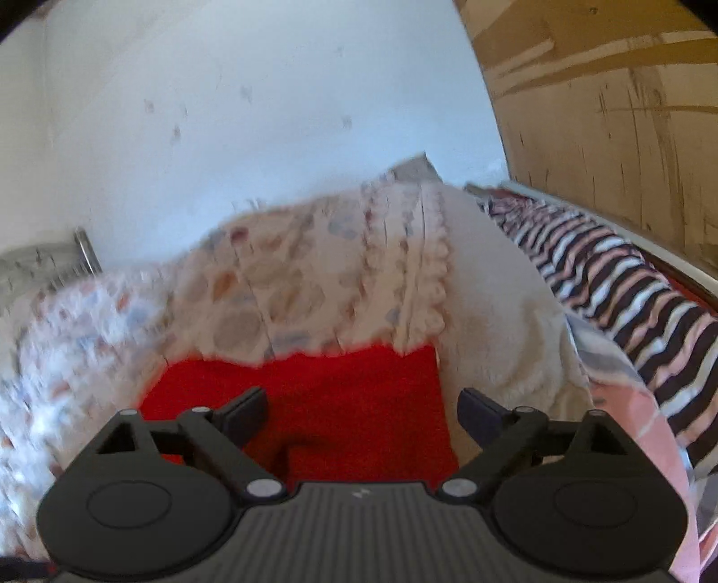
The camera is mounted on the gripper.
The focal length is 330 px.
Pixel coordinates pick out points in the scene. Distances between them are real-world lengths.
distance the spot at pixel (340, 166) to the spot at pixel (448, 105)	52.5 centimeters
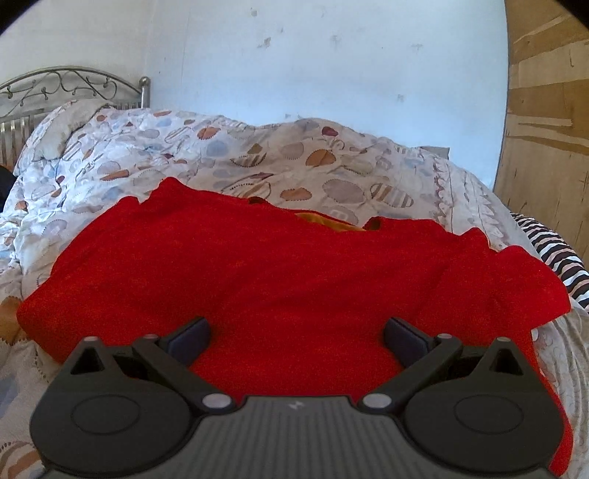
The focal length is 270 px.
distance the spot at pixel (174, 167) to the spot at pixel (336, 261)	45.9 centimeters
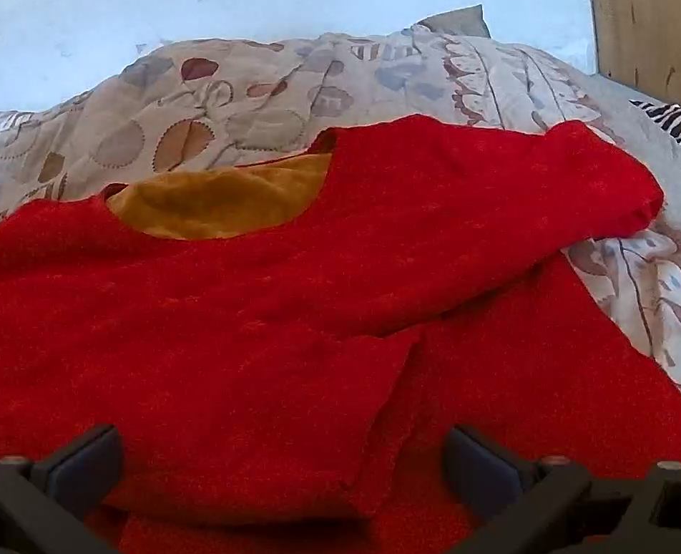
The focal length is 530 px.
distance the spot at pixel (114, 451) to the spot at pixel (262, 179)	26.9 centimeters
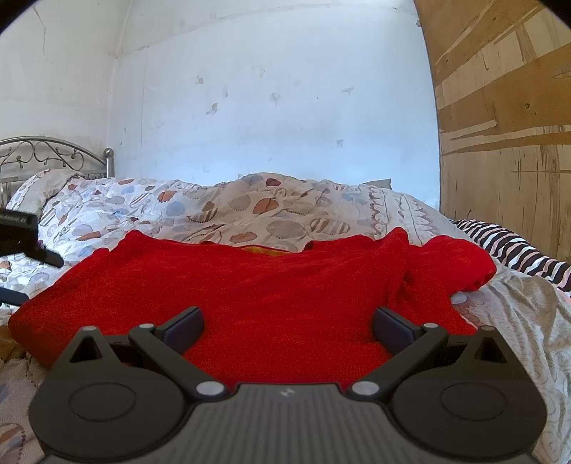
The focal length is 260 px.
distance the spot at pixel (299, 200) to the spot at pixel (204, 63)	147.6 centimeters
